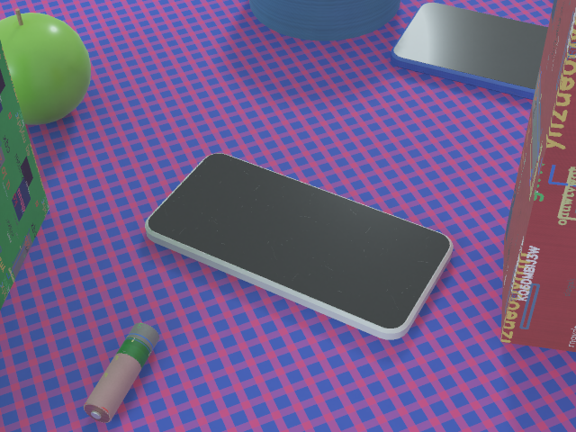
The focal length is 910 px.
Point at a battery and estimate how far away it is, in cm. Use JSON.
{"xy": [121, 373], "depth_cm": 42.4}
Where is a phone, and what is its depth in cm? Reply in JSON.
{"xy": [303, 244], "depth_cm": 48.7}
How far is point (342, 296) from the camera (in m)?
0.46
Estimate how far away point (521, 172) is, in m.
0.44
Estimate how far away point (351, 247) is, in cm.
48.4
